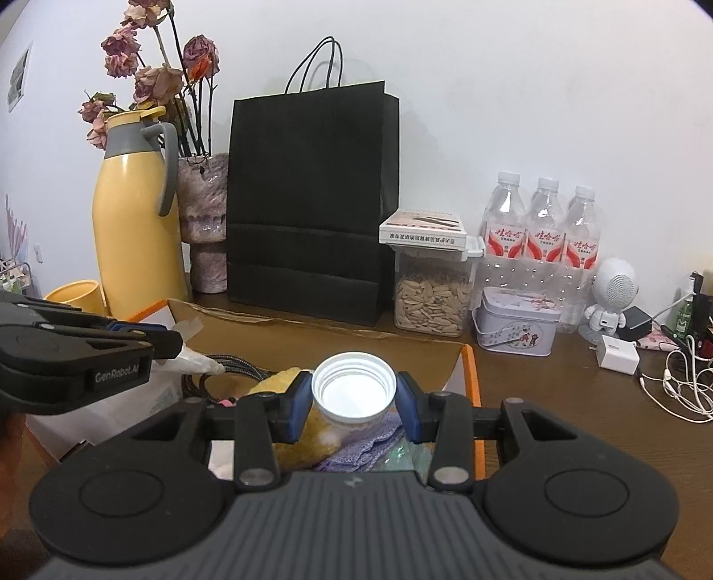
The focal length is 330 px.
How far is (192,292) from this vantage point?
21.48 inches

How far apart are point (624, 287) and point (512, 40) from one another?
0.417 metres

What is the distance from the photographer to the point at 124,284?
15.02 inches

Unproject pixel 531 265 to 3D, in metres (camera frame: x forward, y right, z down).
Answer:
(0.434, 0.255, -0.047)

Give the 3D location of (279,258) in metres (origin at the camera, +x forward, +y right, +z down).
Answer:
(0.480, -0.112, -0.057)

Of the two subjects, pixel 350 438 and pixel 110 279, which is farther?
pixel 110 279

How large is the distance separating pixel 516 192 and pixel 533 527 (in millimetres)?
476

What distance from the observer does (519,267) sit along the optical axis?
44.1 centimetres

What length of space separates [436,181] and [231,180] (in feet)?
1.042

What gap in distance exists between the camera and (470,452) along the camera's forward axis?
6.4 centimetres

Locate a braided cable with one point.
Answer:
(232,364)

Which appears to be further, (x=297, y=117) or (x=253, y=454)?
(x=297, y=117)

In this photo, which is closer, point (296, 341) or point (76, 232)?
point (296, 341)

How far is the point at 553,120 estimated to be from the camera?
391mm

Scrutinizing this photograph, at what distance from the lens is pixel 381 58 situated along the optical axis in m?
0.436

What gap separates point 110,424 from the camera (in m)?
0.166

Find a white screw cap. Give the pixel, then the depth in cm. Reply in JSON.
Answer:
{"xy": [353, 386], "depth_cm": 14.4}

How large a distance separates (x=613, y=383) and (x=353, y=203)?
0.414m

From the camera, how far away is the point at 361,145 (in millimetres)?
387
